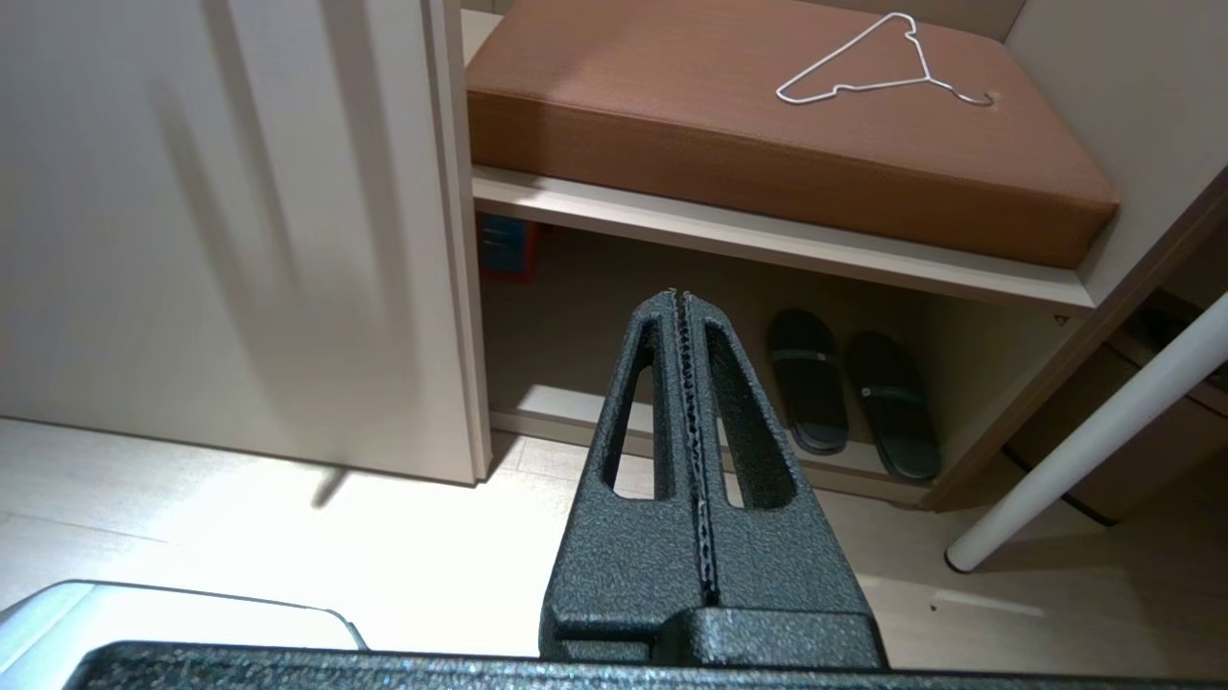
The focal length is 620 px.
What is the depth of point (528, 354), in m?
0.974
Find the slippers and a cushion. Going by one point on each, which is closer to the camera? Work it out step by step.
Slippers: at (896, 406), depth ~ 91.5 cm
Cushion: at (673, 106), depth ~ 62.2 cm
Compare the depths: 62.2 < 91.5
Closer: cushion
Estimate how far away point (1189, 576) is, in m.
0.889
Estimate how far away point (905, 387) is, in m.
0.937
